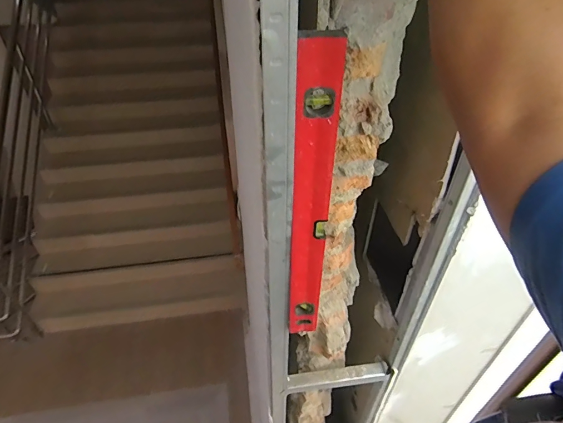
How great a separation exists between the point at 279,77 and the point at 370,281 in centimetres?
77.9

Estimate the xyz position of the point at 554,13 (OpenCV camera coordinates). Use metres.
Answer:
(0.198, -0.144, 0.268)

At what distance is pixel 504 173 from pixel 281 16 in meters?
0.271

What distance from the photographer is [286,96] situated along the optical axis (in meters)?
0.457

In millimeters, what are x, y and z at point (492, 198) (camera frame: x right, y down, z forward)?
(180, -11, 315)

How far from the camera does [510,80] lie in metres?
0.285

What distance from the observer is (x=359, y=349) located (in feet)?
3.451

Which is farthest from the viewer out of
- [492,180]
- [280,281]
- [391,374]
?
[391,374]

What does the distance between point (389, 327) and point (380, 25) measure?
31.56 inches

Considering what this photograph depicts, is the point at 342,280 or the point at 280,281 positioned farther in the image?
the point at 342,280

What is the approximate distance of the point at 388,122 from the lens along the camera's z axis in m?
0.579

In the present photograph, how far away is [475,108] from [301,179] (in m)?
0.273

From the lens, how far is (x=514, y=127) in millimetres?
292

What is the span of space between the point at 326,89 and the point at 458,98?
19.0cm

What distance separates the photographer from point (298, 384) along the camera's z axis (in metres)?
1.037

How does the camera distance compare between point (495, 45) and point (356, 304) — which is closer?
point (495, 45)

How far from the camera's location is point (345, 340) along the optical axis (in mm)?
978

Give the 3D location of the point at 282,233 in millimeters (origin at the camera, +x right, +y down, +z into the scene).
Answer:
(1, 36, 612)

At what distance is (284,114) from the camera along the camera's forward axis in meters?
0.472

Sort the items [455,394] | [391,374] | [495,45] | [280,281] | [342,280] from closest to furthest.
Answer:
[495,45] → [280,281] → [342,280] → [391,374] → [455,394]

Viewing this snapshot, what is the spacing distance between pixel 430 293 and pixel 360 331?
32.5 centimetres

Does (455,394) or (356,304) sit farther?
(455,394)

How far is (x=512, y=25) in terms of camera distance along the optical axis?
27.4cm
